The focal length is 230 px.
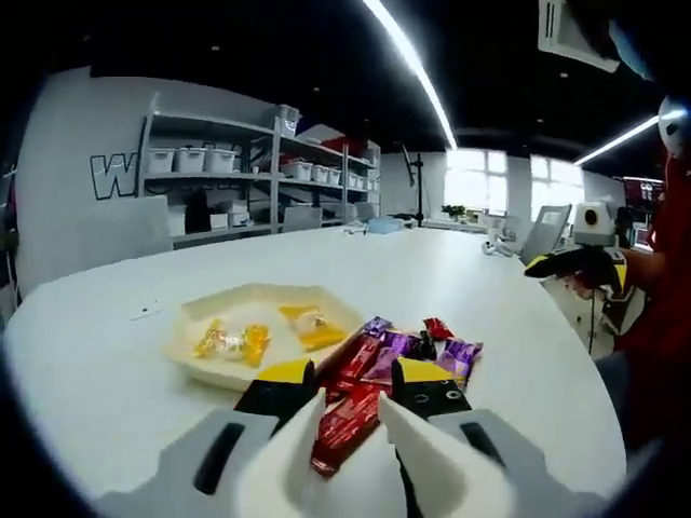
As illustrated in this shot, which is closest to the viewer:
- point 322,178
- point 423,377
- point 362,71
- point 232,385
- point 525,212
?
point 423,377

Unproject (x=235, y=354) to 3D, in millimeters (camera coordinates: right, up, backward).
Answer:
(-102, -85, -173)

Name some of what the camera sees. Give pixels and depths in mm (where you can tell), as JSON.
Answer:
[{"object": "long red bar", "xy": [348, 427], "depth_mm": 112}, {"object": "pale tray", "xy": [194, 330], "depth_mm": 212}, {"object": "white counter", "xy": [96, 367]}]

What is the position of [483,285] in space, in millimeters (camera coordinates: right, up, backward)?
(278, -53, -418)

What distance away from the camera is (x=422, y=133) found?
4302 millimetres

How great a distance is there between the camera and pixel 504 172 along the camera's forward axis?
4154 millimetres

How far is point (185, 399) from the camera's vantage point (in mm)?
122

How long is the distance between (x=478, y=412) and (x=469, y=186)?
565.1 cm

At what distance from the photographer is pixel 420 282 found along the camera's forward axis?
443 mm

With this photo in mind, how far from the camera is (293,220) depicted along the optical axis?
2.52 m

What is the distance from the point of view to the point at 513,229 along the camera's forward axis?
4.20 meters

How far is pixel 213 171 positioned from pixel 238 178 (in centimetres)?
30.5

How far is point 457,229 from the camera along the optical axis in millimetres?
3011

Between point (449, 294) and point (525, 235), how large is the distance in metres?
5.35

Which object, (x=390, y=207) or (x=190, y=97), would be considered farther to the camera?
(x=390, y=207)

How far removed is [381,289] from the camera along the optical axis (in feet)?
1.32

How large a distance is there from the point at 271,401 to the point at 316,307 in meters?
0.20

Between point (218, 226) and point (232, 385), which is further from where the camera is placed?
point (218, 226)
